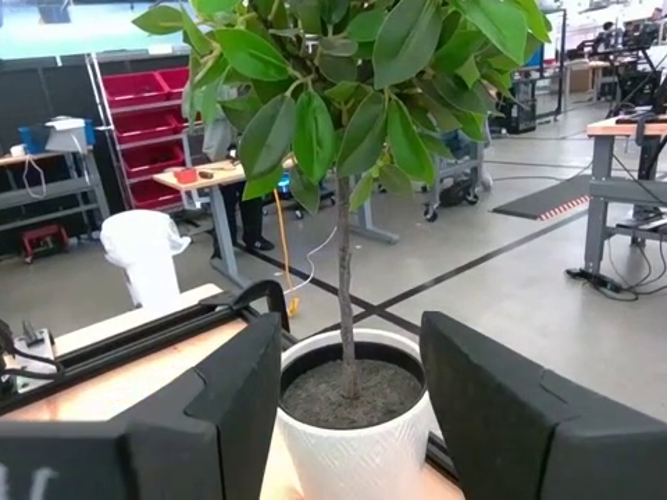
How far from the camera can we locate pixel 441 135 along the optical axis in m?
0.246

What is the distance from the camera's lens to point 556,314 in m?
2.228

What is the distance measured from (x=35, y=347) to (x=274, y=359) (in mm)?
739

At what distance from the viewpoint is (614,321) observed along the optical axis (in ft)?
6.915

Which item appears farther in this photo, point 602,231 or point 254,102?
point 602,231

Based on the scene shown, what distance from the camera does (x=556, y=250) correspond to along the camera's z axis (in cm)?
290.9

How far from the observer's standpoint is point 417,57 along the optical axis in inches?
7.13

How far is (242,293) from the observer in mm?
746

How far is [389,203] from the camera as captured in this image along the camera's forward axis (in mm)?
4406

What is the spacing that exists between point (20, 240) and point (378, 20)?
4576 millimetres

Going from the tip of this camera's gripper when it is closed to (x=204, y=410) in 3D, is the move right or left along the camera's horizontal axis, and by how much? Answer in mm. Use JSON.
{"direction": "left", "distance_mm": 21}

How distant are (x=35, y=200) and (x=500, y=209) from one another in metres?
4.028

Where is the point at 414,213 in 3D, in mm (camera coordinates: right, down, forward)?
(701, -321, 3981)

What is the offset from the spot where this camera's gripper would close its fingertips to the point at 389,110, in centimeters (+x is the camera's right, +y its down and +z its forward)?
(2.3, -8.6, 10.9)

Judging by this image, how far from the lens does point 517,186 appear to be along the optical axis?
4292 mm

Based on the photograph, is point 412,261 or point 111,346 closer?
point 111,346

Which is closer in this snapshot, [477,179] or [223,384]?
[223,384]

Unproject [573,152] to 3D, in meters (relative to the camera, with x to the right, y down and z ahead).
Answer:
(2.595, -1.065, 5.024)

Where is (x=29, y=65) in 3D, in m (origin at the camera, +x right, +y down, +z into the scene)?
(-2.623, -1.590, 3.688)

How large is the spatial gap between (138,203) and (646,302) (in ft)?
13.183

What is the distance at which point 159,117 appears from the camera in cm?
437.3

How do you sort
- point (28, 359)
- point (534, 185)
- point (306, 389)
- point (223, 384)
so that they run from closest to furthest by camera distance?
point (223, 384)
point (306, 389)
point (28, 359)
point (534, 185)

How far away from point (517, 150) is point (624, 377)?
13.609 feet

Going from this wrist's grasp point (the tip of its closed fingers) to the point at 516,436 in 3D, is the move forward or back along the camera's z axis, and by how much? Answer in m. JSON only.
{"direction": "back", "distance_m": 0.042}

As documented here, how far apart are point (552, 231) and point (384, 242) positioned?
116.3 cm

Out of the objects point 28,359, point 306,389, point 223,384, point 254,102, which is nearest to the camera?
point 223,384

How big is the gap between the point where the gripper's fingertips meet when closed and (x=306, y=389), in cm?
27.4
